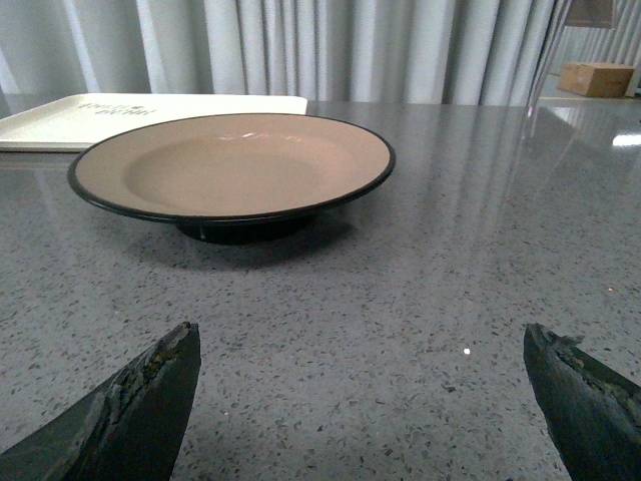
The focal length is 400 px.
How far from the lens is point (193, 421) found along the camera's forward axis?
0.492 ft

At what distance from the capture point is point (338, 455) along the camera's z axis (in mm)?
139

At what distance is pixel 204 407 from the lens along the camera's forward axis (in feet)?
0.511

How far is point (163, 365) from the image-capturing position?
8.1 cm

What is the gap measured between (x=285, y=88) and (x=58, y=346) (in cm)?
60.4

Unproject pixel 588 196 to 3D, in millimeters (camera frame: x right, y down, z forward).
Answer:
(238, -43, 351)

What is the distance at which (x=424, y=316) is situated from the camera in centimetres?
20.6

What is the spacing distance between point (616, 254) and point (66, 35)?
865 mm

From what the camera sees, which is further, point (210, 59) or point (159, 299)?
point (210, 59)

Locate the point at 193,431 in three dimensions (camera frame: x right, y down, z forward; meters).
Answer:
(-0.047, 0.069, 0.146)

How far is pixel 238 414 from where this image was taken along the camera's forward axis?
0.153m

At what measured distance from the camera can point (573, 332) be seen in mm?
198

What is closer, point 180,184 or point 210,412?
point 210,412

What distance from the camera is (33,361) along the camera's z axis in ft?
0.575

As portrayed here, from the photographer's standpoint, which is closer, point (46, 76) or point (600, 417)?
point (600, 417)
